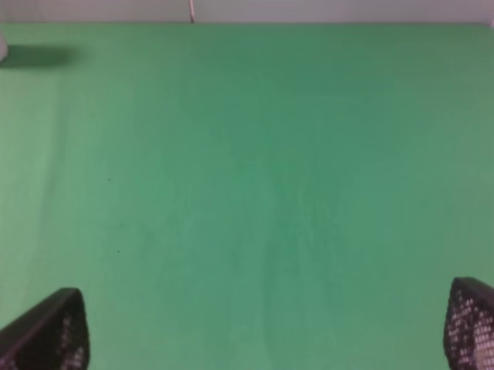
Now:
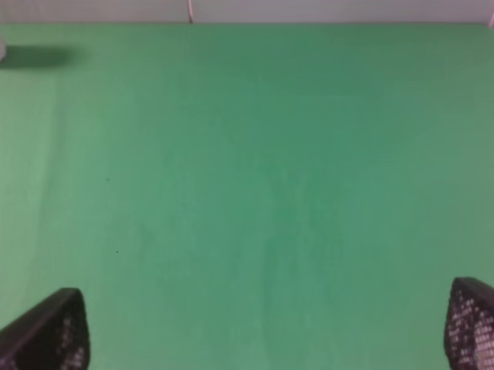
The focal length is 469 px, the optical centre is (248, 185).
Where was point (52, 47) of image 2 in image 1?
[53, 46]
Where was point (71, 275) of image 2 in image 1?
[71, 275]
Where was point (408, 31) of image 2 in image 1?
[410, 31]
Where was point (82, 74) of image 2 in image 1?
[83, 73]
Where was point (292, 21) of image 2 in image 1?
[294, 21]
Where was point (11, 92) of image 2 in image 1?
[12, 92]
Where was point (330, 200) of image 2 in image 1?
[331, 200]
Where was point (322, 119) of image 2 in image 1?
[323, 119]
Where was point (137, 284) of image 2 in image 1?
[137, 283]
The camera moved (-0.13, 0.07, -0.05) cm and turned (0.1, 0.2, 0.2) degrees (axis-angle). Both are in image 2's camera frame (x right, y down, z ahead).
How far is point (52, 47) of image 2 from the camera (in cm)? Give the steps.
Same point in image 1: (53, 46)
Lens distortion: small
With the camera's turn undone = (53, 46) rotated by (-0.1, -0.2, -0.2) degrees = (51, 47)
Shift in x = 51 − 52 = -1 px, too small to triangulate
Depth by eye ≈ 61.7 cm
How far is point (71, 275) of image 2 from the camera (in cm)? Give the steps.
Same point in image 1: (71, 275)
Lens distortion: small
With the camera's turn undone = (71, 275) rotated by (-0.1, -0.2, -0.2) degrees = (69, 277)
Shift in x = 69 − 71 = -2 px, too small to triangulate
Depth by eye ≈ 40.0 cm
